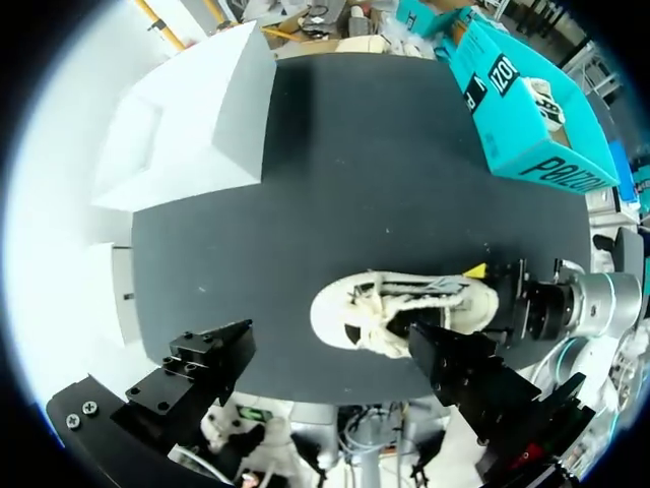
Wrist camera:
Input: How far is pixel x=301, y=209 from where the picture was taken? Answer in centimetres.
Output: Pixel x=301, y=209 sits about 30.9 cm away.
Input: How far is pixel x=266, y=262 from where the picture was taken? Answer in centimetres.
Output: Pixel x=266, y=262 sits about 31.2 cm away.
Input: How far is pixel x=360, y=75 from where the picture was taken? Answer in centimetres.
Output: Pixel x=360, y=75 sits about 30.6 cm away.
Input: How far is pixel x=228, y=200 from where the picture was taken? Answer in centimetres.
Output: Pixel x=228, y=200 sits about 32.0 cm away.
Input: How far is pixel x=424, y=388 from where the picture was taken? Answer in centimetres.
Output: Pixel x=424, y=388 sits about 28.6 cm away.
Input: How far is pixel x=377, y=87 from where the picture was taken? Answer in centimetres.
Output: Pixel x=377, y=87 sits about 30.3 cm away.
